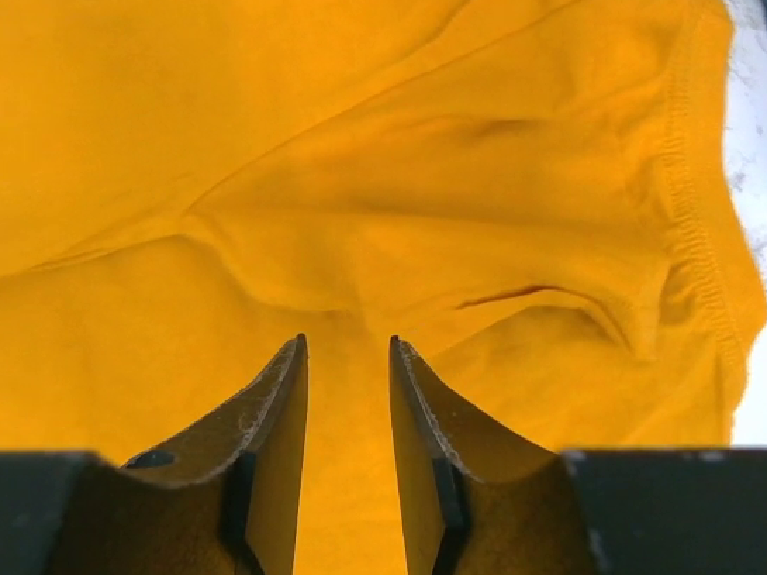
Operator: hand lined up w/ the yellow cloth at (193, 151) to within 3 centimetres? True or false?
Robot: false
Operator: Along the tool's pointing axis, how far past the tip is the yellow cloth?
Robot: That'd be 8.9 centimetres.
